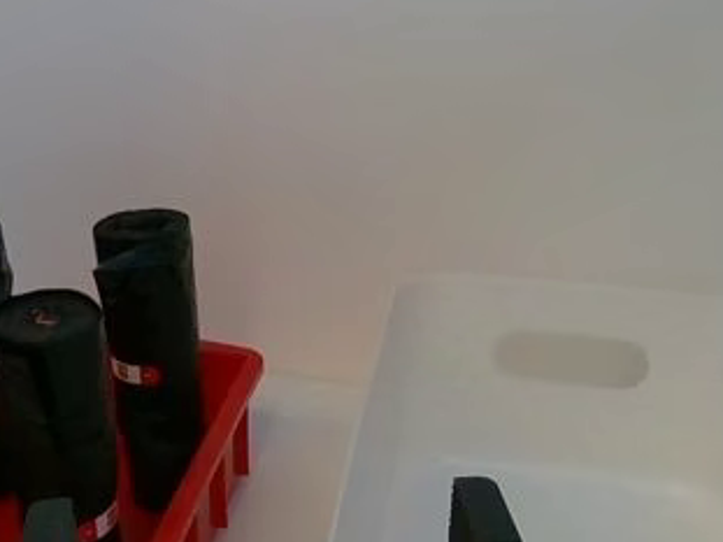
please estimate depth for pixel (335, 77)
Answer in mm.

Looks like 545 millimeters.

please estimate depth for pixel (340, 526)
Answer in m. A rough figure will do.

Roughly 0.33 meters from the viewpoint.

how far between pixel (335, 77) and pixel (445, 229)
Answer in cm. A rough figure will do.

The distance is about 11 centimeters.

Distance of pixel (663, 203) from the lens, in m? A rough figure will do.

I'd say 0.55 meters.

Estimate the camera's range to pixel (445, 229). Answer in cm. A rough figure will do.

Pixel (445, 229) sits about 57 centimeters away.

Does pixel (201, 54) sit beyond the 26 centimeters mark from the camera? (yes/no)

Yes.

